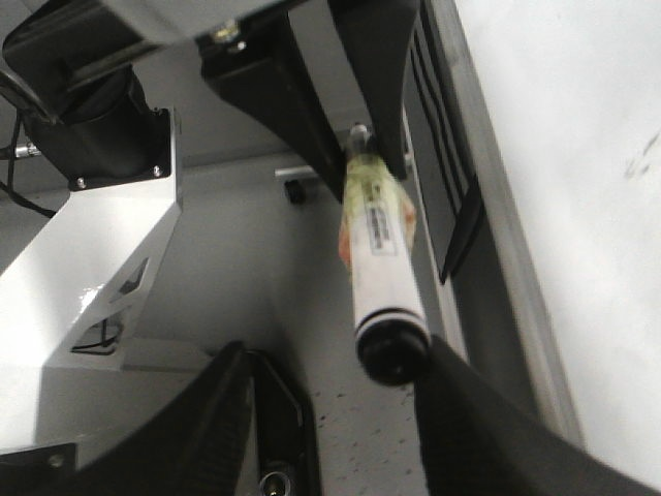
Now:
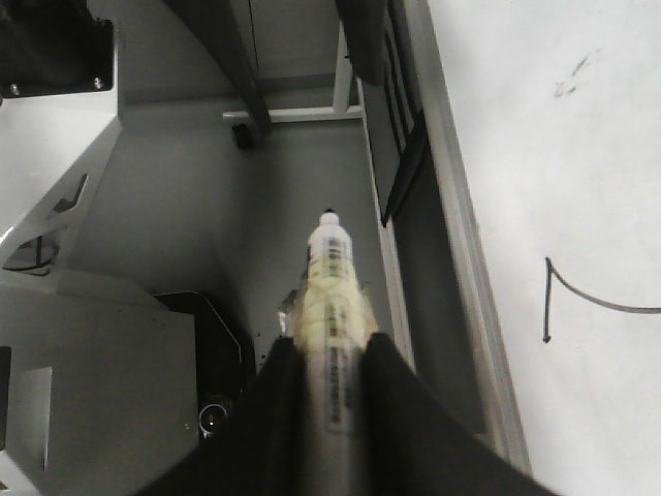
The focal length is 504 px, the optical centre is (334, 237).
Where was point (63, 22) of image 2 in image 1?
[123, 121]
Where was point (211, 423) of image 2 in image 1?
[272, 493]
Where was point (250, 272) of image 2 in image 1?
[307, 328]
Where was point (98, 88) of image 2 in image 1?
[157, 176]
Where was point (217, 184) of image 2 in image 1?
[271, 241]
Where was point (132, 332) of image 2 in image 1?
hidden
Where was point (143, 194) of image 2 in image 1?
[201, 255]
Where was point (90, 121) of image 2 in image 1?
[150, 208]
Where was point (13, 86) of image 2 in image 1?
[80, 179]
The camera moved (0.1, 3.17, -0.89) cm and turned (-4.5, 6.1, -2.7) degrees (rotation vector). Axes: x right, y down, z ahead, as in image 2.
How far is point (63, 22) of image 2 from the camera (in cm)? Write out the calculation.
Same point in image 1: (123, 121)
Lens distortion: small
Without the rotation = (123, 121) rotated by (4.5, -6.1, 2.7) degrees = (58, 59)
Shift in y = 59 - 22 = 37 px
Pixels from centre = 59 - 237 = -178 px
Depth = (focal length * move down - pixels from centre * move ahead) / shift = (504 * 3.17 - (-178) * (-0.89)) / 37 = (1597.68 - 158.42) / 37 = 1439.26 / 37 = 38.9 cm
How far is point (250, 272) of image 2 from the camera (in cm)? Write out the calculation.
Same point in image 1: (307, 328)
Lens distortion: small
Without the rotation = (307, 328) rotated by (4.5, -6.1, 2.7) degrees = (250, 286)
Shift in y = 286 - 272 = 14 px
Pixels from centre = 286 - 237 = 49 px
Depth = (focal length * move down - pixels from centre * move ahead) / shift = (504 * 3.17 - 49 * (-0.89)) / 14 = (1597.68 - (-43.61)) / 14 = 1641.29 / 14 = 117.2 cm
